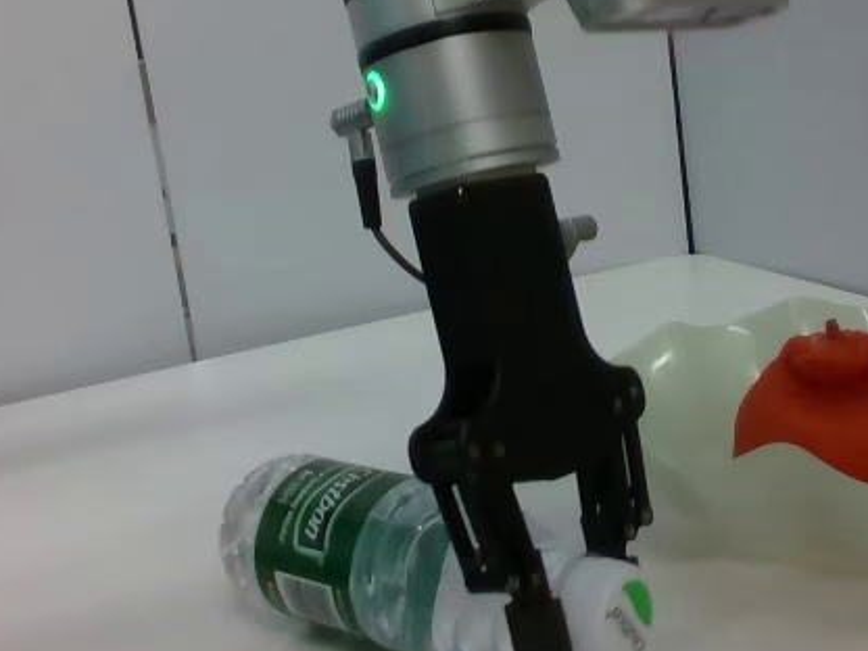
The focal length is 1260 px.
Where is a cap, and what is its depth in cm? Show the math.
Location: (606, 593)
Endpoints: (566, 614), (652, 614)
Apparent size = 652 - 566 = 86 px
Real size ≈ 2.8 cm
Depth = focal length * real size / apparent size = 1260 * 2.8 / 86 = 41.0 cm
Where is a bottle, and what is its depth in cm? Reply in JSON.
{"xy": [336, 545], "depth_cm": 43.6}
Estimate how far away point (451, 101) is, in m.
0.372
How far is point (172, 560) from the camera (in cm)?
56.5
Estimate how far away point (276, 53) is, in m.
0.911
